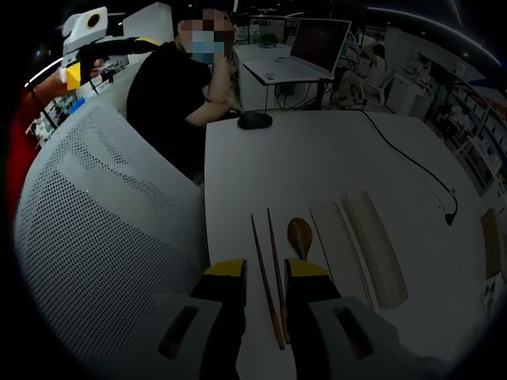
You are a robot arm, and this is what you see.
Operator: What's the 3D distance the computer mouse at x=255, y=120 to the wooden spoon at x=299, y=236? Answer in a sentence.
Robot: Going straight from the computer mouse at x=255, y=120 to the wooden spoon at x=299, y=236 covers 13.2 inches.
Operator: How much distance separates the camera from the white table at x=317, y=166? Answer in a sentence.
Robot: The estimated depth of the white table at x=317, y=166 from the camera is 14.1 inches.
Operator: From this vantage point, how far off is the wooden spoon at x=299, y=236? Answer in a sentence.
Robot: The depth of the wooden spoon at x=299, y=236 is 9.9 inches.
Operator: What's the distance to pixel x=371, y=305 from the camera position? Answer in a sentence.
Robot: Measured from the camera, pixel x=371, y=305 is 6.7 inches away.
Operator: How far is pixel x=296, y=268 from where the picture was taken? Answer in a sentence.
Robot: From the lens, pixel x=296, y=268 is about 3.6 inches away.
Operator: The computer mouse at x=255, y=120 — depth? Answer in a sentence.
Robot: In camera coordinates, the computer mouse at x=255, y=120 has a depth of 17.5 inches.
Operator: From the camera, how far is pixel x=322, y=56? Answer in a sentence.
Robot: Judging by eye, pixel x=322, y=56 is 18.1 inches from the camera.
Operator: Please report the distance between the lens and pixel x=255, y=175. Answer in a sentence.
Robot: Seen from the camera, pixel x=255, y=175 lies at a depth of 13.7 inches.
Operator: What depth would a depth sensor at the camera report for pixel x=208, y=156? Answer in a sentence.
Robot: Seen from the camera, pixel x=208, y=156 lies at a depth of 15.3 inches.
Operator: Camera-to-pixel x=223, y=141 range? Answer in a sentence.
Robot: Along the camera's viewing axis, pixel x=223, y=141 is 16.7 inches out.
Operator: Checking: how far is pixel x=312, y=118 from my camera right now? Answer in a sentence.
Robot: The depth of pixel x=312, y=118 is 19.6 inches.
